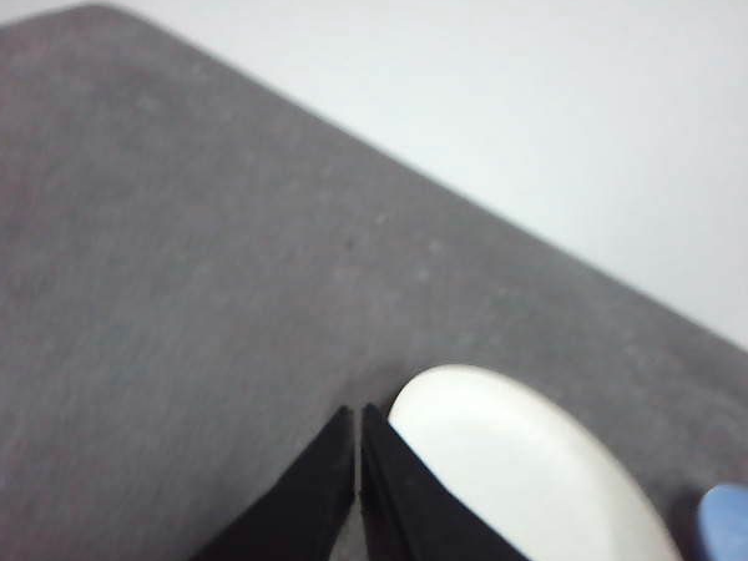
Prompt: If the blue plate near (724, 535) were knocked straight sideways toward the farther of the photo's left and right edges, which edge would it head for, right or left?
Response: left

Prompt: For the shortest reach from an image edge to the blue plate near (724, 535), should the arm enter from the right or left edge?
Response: right

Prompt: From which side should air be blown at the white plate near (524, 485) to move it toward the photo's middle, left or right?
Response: right

